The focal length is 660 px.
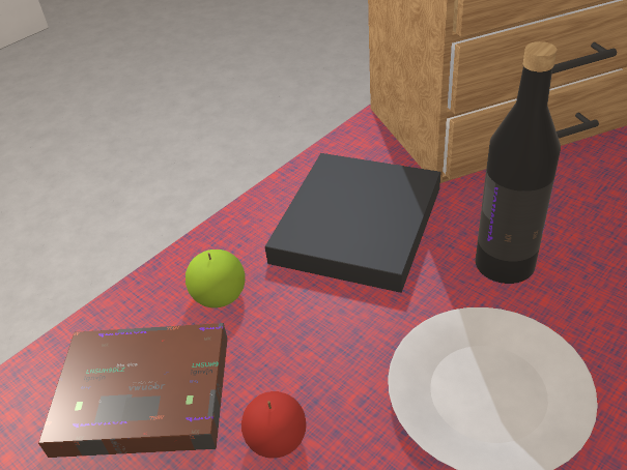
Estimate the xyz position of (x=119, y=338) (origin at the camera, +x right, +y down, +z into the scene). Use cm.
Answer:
(-22.8, 12.1, 78.1)

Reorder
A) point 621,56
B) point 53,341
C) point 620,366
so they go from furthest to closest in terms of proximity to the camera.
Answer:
point 621,56 → point 53,341 → point 620,366

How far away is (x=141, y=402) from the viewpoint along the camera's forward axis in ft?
2.34

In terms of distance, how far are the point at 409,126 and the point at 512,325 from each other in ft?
1.24

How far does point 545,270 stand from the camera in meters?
0.85

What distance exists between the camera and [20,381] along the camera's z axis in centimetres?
78.4

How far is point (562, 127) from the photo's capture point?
99.5 cm

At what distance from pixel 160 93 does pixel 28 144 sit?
0.54 m

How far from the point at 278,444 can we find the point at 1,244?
5.635 ft

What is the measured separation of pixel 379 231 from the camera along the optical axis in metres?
0.88

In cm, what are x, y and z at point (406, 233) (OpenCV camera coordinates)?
(12.2, -0.2, 87.0)

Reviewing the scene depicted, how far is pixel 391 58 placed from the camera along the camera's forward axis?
39.74 inches

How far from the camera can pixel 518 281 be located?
834 millimetres

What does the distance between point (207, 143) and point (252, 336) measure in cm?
168.4

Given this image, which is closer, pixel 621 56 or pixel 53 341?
pixel 53 341

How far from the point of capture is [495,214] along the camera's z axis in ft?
2.54

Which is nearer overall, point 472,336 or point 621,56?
point 472,336
